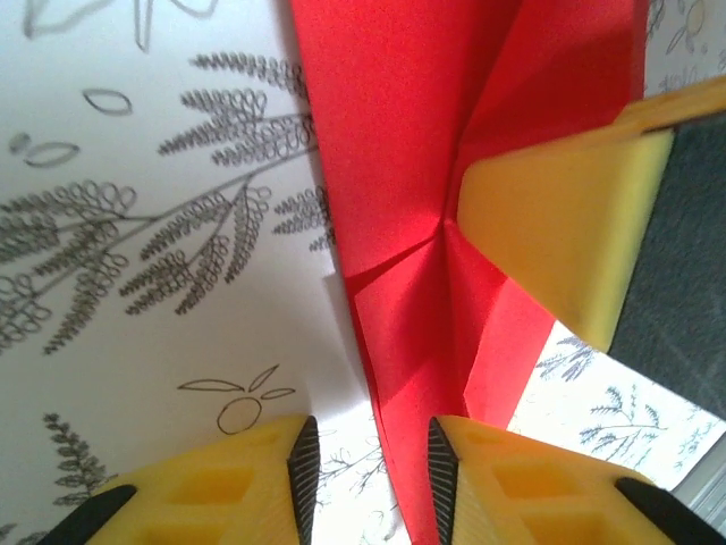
between the spot at pixel column 504, row 360 and the spot at pixel column 244, row 253 which is further from camera
Reply in plain English.
It's the spot at pixel column 504, row 360.
When you look at this photo, can you tell me which of the two, the spot at pixel column 570, row 496 or the spot at pixel column 538, row 351, is positioned farther away from the camera that took it? Reply in plain English.
Looks like the spot at pixel column 538, row 351.
Camera distance of the spot at pixel column 394, row 245, in cm? Roughly is fine. Reply in plain English.
Depth: 9 cm.
Find the depth of the spot at pixel column 323, row 390. Report lengths in cm. Roughly is fine. Reply in plain English.
About 9 cm.
The spot at pixel column 323, row 390 from the spot at pixel column 388, row 242, distance, in cm? Roughly is fine. Reply in plain English.
Approximately 3 cm.
If I'm looking through this camera, how far away is the spot at pixel column 388, row 242, in cm? Roughly is fine. Reply in plain English.
Roughly 9 cm.
